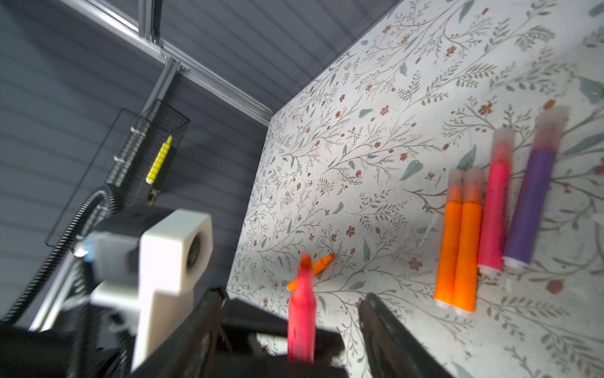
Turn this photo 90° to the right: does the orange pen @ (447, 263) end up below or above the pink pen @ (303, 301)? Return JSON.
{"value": "below"}
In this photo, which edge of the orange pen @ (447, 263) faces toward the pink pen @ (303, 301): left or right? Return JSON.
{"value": "left"}
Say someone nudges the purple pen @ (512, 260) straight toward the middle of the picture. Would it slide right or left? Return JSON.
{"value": "left"}
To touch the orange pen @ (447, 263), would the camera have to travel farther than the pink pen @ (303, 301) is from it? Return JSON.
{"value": "yes"}
